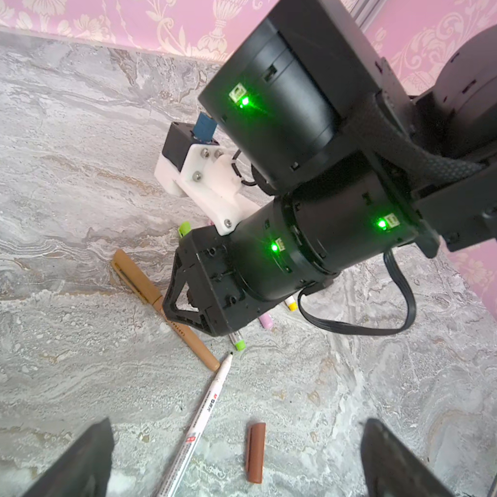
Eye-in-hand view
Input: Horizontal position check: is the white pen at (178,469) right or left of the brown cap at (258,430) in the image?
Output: left
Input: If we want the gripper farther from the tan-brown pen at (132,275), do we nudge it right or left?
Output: right
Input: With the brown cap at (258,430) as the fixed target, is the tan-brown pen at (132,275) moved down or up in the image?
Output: down
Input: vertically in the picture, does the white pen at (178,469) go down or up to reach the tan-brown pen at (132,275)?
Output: up
